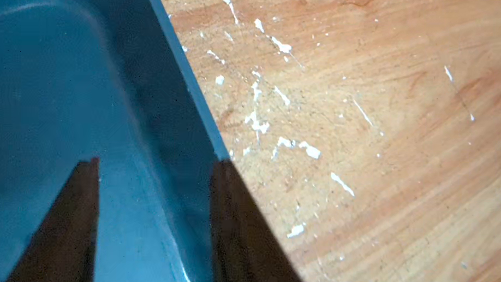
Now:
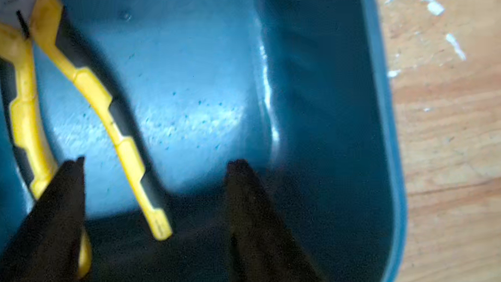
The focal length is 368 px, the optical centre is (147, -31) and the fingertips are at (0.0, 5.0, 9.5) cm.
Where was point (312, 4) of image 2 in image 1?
[197, 182]
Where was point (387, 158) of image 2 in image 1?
out of view
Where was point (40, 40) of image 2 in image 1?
out of view
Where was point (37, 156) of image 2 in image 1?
out of view
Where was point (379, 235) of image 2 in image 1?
out of view
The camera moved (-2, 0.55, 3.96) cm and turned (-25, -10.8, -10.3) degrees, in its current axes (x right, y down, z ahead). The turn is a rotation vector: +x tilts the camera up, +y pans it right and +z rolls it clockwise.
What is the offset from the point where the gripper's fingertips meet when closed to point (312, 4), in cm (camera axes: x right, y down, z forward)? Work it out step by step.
Same point in image 1: (197, 182)
Lens distortion: small
Corrected for the turn = (197, 182) rotated by (25, 10.8, 10.3) degrees = (237, 16)
Parallax in x = 237 − 312 = -75 px
Pixels from centre = 237 − 147 = 90 px
Depth = (focal length × move right − pixels from centre × move ahead) ÷ parallax = (368 × (-2) − 90 × 3.96) ÷ (-75) = (-736 − 356.4) ÷ (-75) = -1092.4 ÷ (-75) = 14.6 cm
Right of the camera = (x − centre x) × depth ÷ focal length = (312 − 147) × 14.6 ÷ 368 = 6.5 cm
Down from the camera = (y − centre y) × depth ÷ focal length = (4 − (-31)) × 14.6 ÷ 368 = 1.4 cm
From the fingertips = (right, down, depth) − fingertips = (6.5, 1.4, 14.6) − (0.0, 5.0, 9.5) = (6.5, -3.6, 5.1) cm
Would closing now pinch that exact spot? no
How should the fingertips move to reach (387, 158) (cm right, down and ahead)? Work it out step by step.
Same point in image 1: out of view, so can't triangulate
Depth by eye ≈ 13.2 cm
Right of the camera ≈ 8.6 cm
Down from the camera ≈ 6.4 cm
From the fingertips = (right, down, depth) − fingertips = (8.6, 6.4, 13.2) − (0.0, 5.0, 9.5) = (8.6, 1.4, 3.7) cm
Would closing now pinch that exact spot? no
